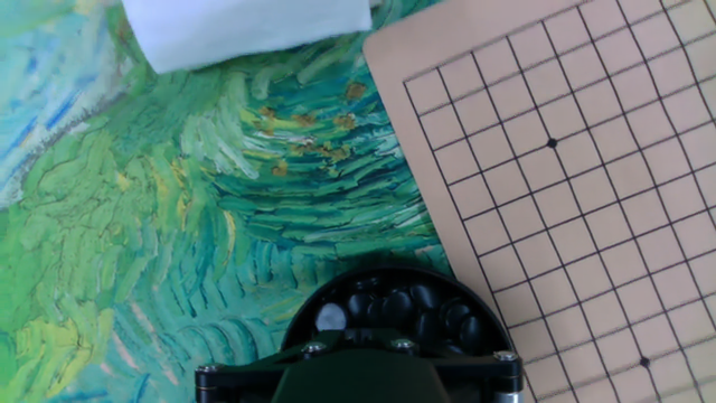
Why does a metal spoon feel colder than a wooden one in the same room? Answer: Metal conducts heat away from your hand faster than wood does.
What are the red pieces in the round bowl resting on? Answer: The pieces are mostly black, not red.
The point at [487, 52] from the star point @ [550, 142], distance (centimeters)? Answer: 7 centimetres
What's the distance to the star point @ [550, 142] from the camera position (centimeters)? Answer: 31 centimetres
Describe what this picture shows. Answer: A tan board with a black grid lies beside a black bowl of dark, rounded pieces on a green and blue painted-looking surface, with something white at the top and part of a dark gripper at the bottom.
